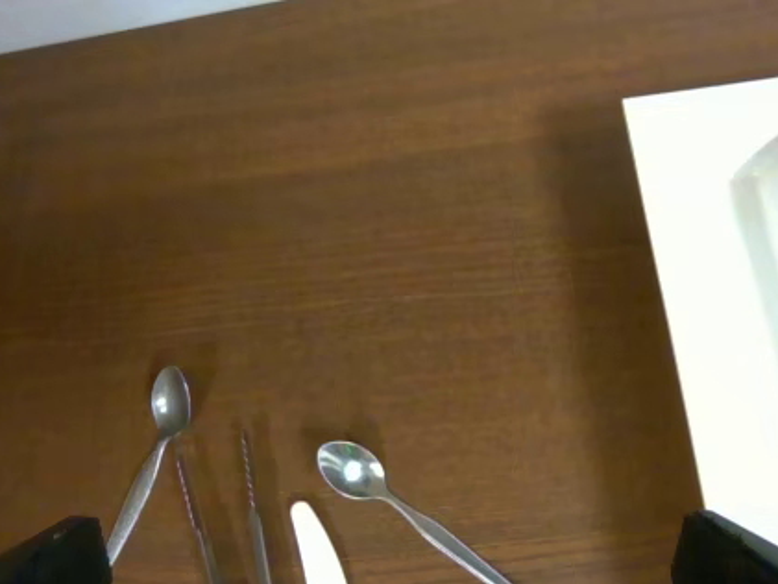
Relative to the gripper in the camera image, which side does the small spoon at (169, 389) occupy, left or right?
Left
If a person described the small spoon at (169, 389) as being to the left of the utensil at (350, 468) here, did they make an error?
No
